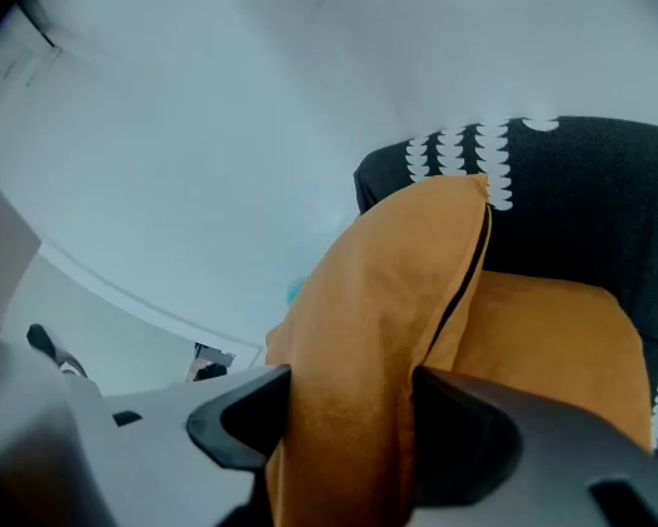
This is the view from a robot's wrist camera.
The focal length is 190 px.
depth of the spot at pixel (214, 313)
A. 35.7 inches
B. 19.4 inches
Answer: A
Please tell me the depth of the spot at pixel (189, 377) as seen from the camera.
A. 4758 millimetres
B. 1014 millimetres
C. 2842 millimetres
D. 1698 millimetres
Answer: B
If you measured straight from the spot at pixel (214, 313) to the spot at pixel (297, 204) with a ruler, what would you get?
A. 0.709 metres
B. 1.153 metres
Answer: A
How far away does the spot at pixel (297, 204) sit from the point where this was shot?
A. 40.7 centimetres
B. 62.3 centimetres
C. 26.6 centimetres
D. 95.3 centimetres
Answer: D
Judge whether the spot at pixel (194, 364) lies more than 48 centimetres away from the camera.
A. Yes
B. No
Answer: A
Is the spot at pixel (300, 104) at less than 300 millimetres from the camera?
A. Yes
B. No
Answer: B
